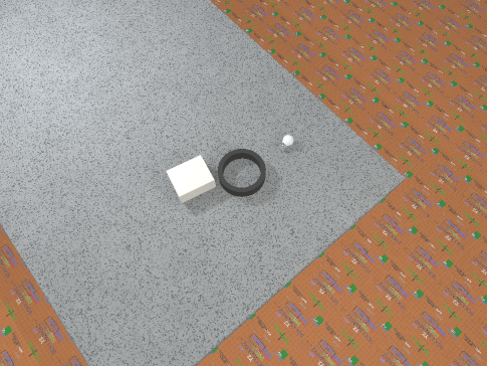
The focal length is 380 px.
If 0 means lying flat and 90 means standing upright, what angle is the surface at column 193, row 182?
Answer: roughly 1 degree
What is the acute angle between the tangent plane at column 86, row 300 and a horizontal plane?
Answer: roughly 0 degrees
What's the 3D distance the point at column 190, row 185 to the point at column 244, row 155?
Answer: roughly 12.8 centimetres
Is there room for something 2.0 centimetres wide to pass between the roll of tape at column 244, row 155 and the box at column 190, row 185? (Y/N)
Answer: N
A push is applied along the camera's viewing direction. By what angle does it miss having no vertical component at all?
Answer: roughly 66 degrees
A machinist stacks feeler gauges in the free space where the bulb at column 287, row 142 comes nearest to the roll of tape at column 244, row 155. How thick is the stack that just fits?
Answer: roughly 4.7 centimetres
